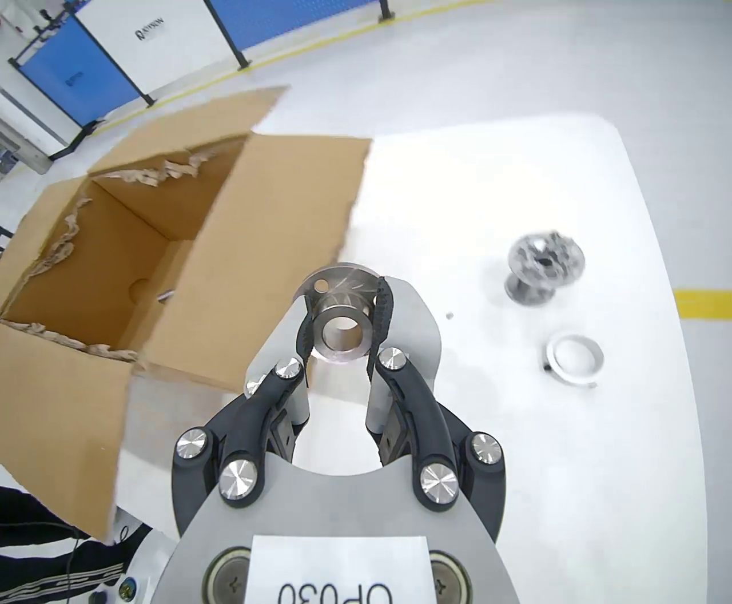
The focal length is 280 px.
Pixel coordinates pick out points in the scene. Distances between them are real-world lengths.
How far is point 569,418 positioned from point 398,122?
1607 mm

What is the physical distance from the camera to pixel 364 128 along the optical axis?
151.6 centimetres

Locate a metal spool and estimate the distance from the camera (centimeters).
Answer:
[540,267], 22.8 centimeters

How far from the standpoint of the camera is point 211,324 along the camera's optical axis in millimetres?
192

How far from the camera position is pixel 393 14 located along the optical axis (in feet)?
6.66

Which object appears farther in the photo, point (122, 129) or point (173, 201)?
point (122, 129)

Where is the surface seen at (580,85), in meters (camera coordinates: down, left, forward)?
(-0.981, -1.095, 1.158)

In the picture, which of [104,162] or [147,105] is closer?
[104,162]

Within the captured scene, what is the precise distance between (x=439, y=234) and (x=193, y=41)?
3.44 m

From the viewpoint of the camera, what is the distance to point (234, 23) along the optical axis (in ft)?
7.40

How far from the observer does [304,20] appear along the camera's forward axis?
2.17 meters

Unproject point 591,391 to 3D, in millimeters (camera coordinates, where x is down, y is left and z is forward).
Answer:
(85, -209, 222)

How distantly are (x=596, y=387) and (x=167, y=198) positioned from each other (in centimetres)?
54.1

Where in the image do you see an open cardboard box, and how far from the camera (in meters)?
(170, 189), 0.361 meters

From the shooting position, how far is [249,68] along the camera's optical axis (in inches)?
98.26

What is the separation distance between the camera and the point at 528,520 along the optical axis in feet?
0.65

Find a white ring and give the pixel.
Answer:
(573, 354)

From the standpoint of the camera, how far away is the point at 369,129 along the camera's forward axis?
1.50 meters

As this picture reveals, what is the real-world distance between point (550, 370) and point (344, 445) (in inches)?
8.09

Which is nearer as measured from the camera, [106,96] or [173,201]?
[173,201]

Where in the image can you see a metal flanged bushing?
(340, 330)
